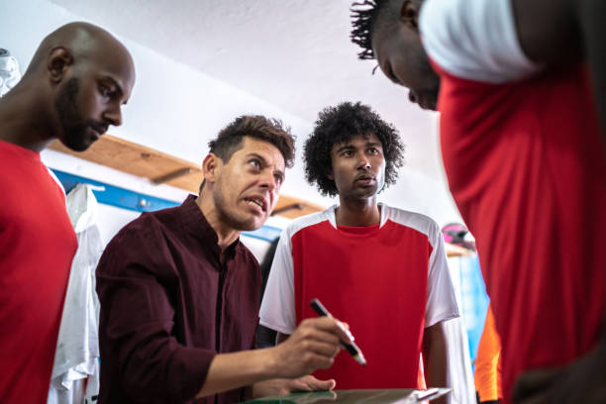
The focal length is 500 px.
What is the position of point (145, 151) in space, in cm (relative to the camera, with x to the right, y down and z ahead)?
(-78, -25, 245)

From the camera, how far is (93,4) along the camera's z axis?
102 inches

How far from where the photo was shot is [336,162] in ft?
6.55

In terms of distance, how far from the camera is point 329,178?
2.23 meters

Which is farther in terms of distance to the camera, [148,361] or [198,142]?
[198,142]

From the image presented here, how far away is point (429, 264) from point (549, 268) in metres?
1.27

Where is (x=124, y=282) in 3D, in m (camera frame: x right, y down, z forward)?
(-0.39, 0.18, 1.08)

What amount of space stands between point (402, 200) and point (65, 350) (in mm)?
3178

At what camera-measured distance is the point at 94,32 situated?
1163mm

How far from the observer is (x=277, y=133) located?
5.20 ft

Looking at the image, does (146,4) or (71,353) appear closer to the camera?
(71,353)

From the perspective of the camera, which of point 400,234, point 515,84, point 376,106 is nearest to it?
point 515,84

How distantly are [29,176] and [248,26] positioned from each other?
1938mm

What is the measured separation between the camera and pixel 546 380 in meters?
0.50

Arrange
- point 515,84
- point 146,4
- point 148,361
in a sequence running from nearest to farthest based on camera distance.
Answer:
point 515,84 < point 148,361 < point 146,4

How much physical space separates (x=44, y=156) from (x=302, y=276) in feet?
4.74

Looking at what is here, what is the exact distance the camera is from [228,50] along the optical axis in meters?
3.00

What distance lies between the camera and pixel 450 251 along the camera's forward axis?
4504mm

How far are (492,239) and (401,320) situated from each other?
3.72 ft

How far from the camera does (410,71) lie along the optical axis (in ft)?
2.69

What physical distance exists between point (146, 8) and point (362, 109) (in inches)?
52.8

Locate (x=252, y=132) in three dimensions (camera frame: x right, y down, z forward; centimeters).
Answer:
(-16, -22, 158)

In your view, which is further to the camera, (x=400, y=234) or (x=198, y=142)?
(x=198, y=142)
